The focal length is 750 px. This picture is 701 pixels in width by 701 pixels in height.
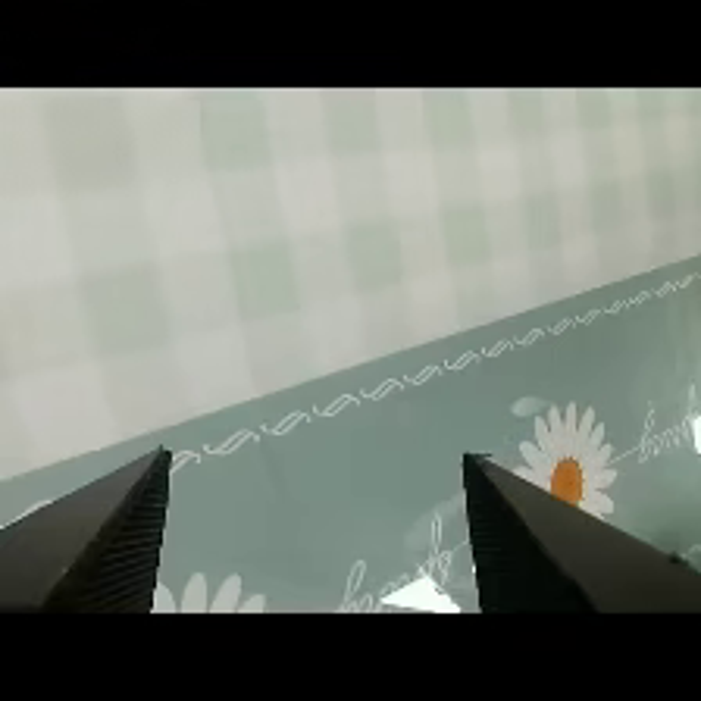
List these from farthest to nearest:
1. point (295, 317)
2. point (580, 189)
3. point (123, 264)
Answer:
point (580, 189), point (295, 317), point (123, 264)

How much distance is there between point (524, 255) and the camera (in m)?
0.519

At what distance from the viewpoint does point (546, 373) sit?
0.537 m

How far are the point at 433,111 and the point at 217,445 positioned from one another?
0.813 feet

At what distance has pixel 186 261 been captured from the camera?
1.217ft

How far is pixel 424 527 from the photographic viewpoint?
18.41 inches

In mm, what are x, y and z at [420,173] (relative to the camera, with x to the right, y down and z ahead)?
(58, -116, 462)

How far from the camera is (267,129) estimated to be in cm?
39.7

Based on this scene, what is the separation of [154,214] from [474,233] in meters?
0.221

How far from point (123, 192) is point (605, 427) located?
15.94 inches

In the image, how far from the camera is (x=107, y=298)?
34.9 cm

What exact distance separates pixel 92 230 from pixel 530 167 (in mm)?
315

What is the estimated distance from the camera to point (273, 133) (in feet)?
1.309

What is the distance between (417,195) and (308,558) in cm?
22.5

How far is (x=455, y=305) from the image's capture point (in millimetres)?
481

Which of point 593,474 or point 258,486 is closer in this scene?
point 258,486

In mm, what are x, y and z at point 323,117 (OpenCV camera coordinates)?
(-1, -137, 418)

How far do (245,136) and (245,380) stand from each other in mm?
127

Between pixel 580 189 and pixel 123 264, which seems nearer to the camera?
pixel 123 264

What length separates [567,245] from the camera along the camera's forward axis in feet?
1.797

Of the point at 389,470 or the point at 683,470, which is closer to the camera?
the point at 389,470

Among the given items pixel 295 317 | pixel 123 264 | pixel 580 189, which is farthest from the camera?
pixel 580 189

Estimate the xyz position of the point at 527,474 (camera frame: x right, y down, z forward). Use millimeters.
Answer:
(140, 78, 525)
